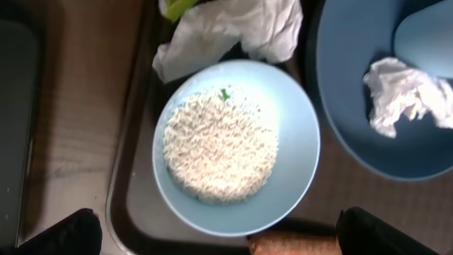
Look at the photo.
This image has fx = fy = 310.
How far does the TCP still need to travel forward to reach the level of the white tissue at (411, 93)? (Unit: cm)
16.8
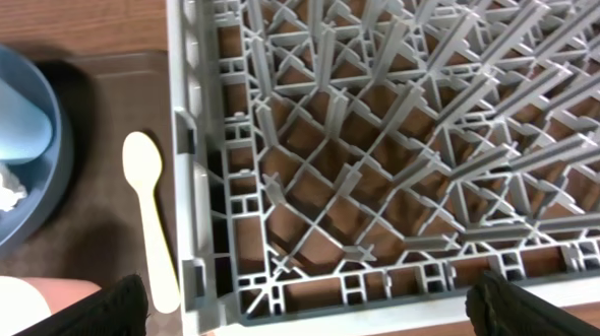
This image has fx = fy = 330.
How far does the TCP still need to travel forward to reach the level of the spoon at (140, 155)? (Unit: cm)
20.7
